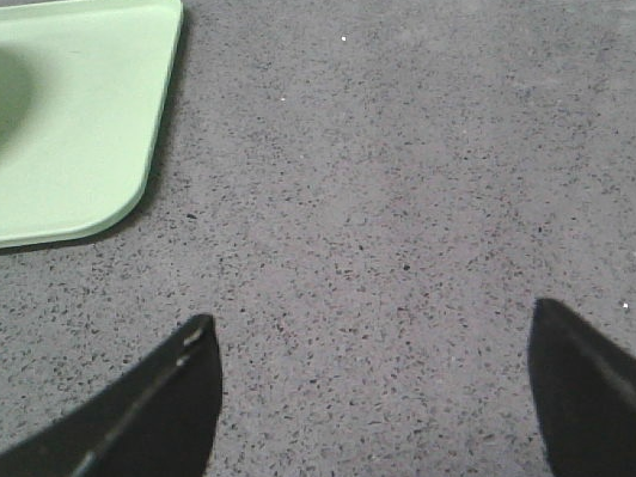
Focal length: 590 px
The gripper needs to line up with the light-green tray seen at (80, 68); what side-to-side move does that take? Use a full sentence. In the left-right direction, the light-green tray seen at (80, 68) is displaced from the claw by 21.8 cm left.
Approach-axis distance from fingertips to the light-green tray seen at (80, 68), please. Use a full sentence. Along the tool axis, the light-green tray seen at (80, 68) sits beyond the tool tip by 34.1 cm.
